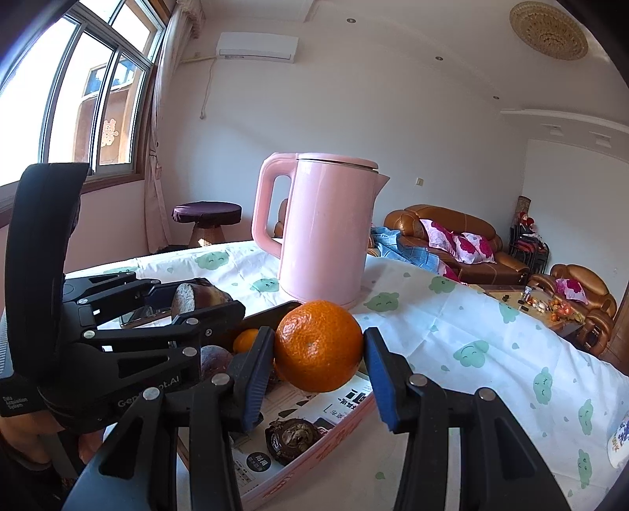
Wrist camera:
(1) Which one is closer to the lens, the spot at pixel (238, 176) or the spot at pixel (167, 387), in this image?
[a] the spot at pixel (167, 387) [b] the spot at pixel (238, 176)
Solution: a
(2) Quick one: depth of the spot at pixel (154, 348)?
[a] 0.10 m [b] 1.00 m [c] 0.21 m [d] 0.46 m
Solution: a
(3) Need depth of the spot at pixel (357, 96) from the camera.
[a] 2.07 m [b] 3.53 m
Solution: a
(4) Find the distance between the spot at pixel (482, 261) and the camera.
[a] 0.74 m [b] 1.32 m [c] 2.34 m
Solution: c
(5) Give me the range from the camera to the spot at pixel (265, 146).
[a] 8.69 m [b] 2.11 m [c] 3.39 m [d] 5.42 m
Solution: b
